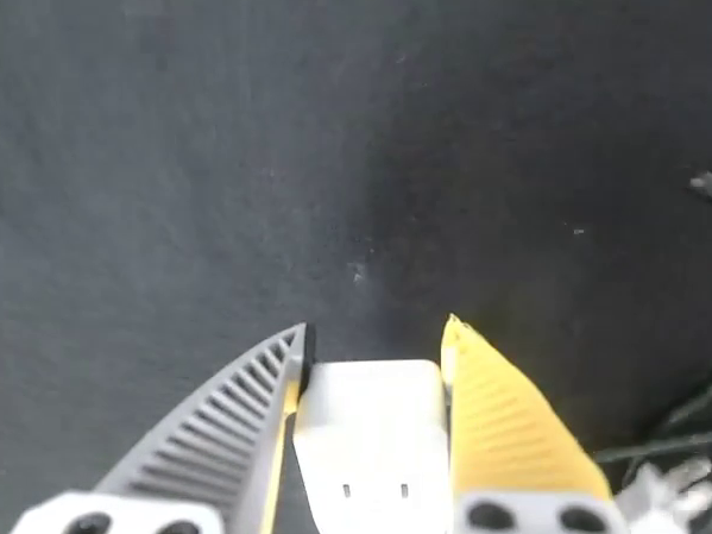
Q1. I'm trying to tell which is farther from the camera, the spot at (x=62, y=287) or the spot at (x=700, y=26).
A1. spot at (x=62, y=287)

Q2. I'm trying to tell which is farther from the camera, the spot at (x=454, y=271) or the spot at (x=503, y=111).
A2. spot at (x=454, y=271)

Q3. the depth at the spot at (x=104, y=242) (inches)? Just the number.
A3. 5.7

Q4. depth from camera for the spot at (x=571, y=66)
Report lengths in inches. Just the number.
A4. 4.9

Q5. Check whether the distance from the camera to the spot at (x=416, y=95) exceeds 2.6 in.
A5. Yes.

